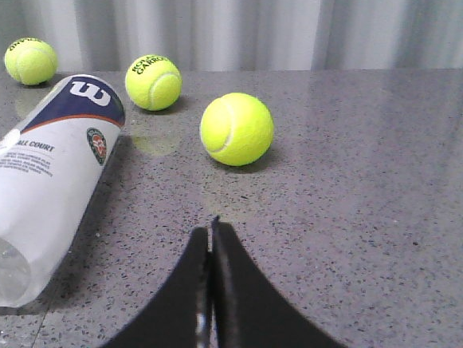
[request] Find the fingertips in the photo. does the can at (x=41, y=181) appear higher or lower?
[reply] higher
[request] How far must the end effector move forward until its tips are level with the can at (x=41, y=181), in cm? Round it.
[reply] 11 centimetres
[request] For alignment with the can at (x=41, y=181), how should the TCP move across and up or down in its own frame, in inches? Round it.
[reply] left: 4 inches, down: 1 inch
